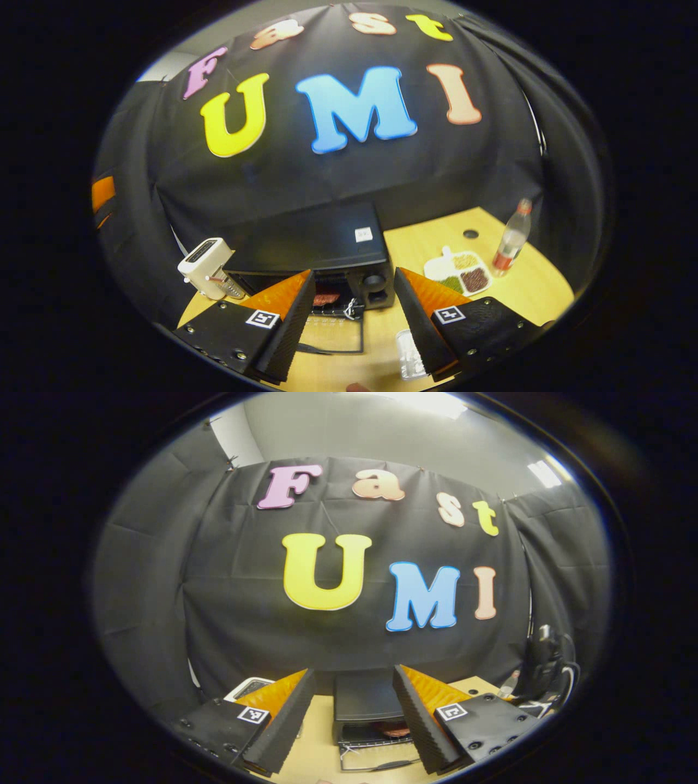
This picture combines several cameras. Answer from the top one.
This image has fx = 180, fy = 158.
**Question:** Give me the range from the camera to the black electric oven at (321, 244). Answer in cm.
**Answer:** about 32.8 centimetres

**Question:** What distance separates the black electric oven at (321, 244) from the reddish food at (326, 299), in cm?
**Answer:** about 13.9 centimetres

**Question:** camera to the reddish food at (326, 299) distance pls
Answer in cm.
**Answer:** about 31.2 centimetres

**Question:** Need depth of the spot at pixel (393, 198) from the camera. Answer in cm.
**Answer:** about 56.7 centimetres

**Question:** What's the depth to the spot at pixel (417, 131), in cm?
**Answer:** about 49.1 centimetres

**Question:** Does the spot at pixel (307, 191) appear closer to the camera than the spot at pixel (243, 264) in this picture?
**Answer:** no

